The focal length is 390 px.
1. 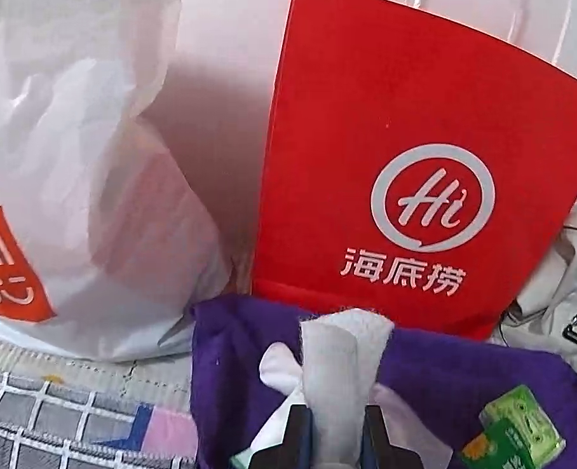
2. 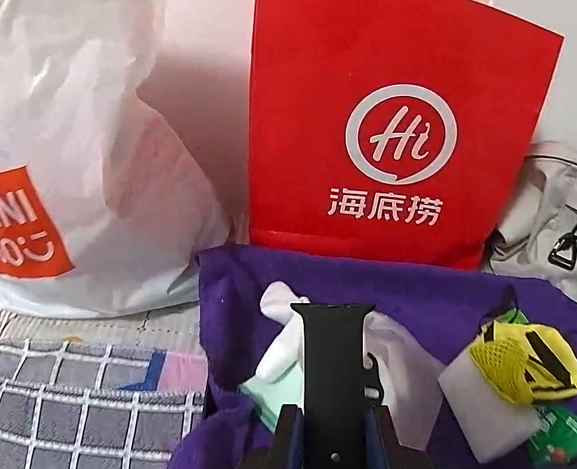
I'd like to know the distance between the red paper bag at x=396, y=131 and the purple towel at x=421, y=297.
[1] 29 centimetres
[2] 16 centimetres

[2] 16 centimetres

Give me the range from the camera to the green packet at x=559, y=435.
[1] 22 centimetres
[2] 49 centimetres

[1] 22 centimetres

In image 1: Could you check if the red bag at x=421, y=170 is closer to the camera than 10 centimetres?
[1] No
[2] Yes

[1] No

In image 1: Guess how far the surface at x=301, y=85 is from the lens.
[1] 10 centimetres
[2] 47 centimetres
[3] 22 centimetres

[3] 22 centimetres

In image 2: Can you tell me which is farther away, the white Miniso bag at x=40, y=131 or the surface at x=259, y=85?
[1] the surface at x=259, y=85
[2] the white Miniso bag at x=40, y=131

[1] the surface at x=259, y=85

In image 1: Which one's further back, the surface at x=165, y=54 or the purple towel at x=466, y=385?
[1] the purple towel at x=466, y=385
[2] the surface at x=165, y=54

[1] the purple towel at x=466, y=385

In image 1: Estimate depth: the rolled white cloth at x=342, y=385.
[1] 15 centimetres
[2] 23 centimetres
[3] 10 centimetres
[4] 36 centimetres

[3] 10 centimetres

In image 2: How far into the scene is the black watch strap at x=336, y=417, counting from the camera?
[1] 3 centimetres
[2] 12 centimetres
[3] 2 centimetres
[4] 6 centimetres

[2] 12 centimetres

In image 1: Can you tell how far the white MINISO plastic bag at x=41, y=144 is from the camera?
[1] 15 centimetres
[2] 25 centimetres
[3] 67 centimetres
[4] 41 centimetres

[1] 15 centimetres

